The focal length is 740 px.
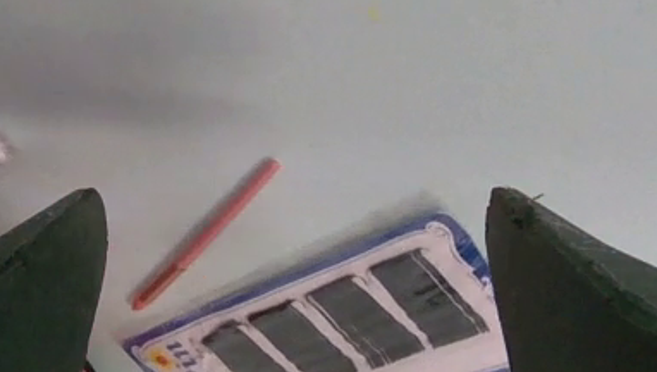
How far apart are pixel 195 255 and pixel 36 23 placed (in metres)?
0.104

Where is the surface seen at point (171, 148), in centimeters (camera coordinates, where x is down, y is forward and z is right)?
(-1.4, 26.4, -5.7)

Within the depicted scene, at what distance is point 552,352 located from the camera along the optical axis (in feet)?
0.372

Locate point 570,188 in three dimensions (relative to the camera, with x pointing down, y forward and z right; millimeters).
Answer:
(0, 235, 75)

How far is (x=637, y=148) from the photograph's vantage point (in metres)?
0.222

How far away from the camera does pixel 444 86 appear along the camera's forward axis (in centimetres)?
22.5

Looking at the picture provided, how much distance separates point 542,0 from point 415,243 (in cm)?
9.6

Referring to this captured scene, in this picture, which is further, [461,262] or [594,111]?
[461,262]

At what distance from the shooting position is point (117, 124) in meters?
0.263

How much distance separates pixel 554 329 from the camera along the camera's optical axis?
113mm

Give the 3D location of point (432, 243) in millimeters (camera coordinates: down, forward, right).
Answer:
(19, 259, 35)

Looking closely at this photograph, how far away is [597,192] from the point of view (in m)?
0.234

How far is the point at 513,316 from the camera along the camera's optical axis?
0.133 meters

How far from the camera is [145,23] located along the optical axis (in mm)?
236

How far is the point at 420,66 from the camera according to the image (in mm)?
223

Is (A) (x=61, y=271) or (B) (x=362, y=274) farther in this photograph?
(B) (x=362, y=274)

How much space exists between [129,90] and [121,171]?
3.6 cm

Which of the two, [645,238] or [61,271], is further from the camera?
[645,238]

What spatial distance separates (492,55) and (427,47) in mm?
19

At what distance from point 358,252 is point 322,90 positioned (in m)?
0.064

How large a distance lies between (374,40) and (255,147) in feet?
0.195

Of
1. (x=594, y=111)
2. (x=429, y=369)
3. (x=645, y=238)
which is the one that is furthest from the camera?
(x=429, y=369)

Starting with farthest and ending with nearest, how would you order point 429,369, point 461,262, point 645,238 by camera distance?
point 429,369, point 461,262, point 645,238
